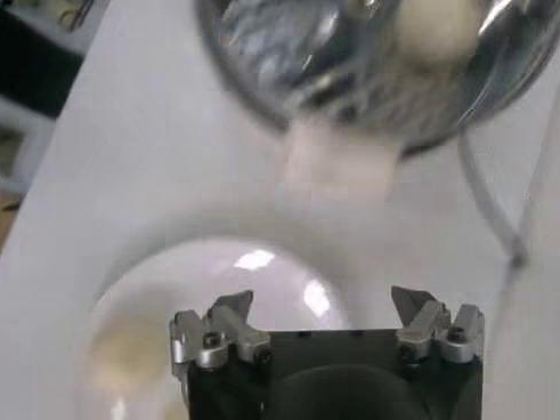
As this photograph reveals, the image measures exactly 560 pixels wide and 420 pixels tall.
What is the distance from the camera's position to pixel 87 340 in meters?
0.417

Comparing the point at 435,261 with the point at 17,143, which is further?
the point at 17,143

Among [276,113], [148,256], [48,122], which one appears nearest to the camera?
[276,113]

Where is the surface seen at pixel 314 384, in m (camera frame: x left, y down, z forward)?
(-0.012, 0.060, 0.127)

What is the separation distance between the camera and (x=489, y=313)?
472 mm

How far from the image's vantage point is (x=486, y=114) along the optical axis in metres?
0.261

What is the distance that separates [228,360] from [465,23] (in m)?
0.306

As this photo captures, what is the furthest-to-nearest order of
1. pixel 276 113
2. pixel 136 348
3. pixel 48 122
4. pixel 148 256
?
pixel 48 122 > pixel 148 256 > pixel 136 348 > pixel 276 113

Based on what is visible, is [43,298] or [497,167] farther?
[497,167]

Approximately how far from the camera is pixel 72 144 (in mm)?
454

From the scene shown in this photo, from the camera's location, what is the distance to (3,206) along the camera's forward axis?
3.350ft

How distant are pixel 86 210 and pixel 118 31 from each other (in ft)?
0.706

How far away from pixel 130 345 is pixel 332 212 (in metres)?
0.269

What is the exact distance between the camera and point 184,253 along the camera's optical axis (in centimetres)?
42.9

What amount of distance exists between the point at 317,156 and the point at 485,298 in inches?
13.92

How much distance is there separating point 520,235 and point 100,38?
58.9 cm

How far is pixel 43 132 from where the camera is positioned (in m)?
0.962

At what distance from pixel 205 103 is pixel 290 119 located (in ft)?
0.726

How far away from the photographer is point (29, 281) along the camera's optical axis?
439 millimetres

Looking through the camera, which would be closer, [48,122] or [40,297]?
[40,297]

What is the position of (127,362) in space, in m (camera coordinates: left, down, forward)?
(0.155, 0.156, 0.396)

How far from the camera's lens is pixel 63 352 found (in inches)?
17.11

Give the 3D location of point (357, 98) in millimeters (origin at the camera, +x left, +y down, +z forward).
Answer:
(-68, -97, 324)
